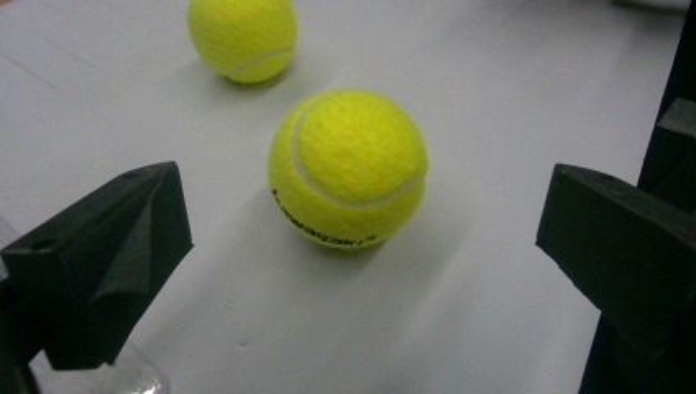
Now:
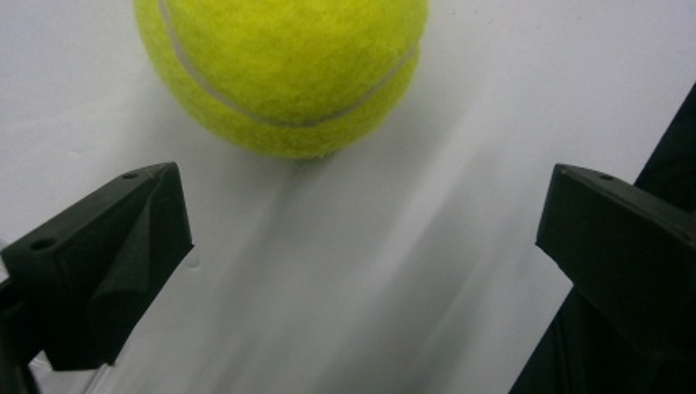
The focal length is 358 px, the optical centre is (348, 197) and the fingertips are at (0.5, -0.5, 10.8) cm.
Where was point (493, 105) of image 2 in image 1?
[482, 239]
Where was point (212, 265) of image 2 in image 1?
[258, 344]
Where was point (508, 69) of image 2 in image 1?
[489, 217]
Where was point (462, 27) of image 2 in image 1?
[454, 194]
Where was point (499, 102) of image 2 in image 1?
[487, 237]
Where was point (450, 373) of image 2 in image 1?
out of view
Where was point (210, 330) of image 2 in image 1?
out of view
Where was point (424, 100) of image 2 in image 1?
[432, 234]
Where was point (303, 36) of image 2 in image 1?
[363, 153]
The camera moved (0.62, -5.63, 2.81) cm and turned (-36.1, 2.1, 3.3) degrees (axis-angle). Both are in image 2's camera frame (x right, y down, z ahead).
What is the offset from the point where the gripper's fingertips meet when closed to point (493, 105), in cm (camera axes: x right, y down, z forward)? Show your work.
In image 1: (482, 239)
Lens distortion: small
Without the rotation = (482, 239) rotated by (36.1, -2.1, -3.3) degrees = (480, -13)
Parallax in y = -13 - 105 = -118 px
Pixels from centre = -13 - 197 = -210 px
Depth = (focal length × move down - pixels from centre × move ahead) / parallax = (358 × (-5.63) - (-210) × 2.81) / (-118) = (-2015.54 - (-590.1)) / (-118) = -1425.44 / (-118) = 12.1 cm
Right of the camera = (x - centre x) × depth / focal length = (493 - 348) × 12.1 / 358 = 4.9 cm
Down from the camera = (y - centre y) × depth / focal length = (105 - 197) × 12.1 / 358 = -3.1 cm
Offset = (right, down, depth) - fingertips = (4.9, -3.1, 12.1) - (0.5, -0.5, 10.8) = (4.4, -2.6, 1.3) cm
Between the fingers? no
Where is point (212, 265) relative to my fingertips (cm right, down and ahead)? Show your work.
In image 1: (258, 344)
Lens distortion: small
Without the rotation = (258, 344) rotated by (36.1, -2.1, -3.3) degrees = (250, 115)
Parallax in y = 115 - 265 = -150 px
Pixels from centre = 115 - 197 = -82 px
Depth = (focal length × move down - pixels from centre × move ahead) / parallax = (358 × (-5.63) - (-82) × 2.81) / (-150) = (-2015.54 - (-230.42)) / (-150) = -1785.12 / (-150) = 11.9 cm
Right of the camera = (x - centre x) × depth / focal length = (212 - 348) × 11.9 / 358 = -4.5 cm
Down from the camera = (y - centre y) × depth / focal length = (265 - 197) × 11.9 / 358 = 2.3 cm
Offset = (right, down, depth) - fingertips = (-4.5, 2.3, 11.9) - (0.5, -0.5, 10.8) = (-5.0, 2.8, 1.1) cm
Between the fingers? no
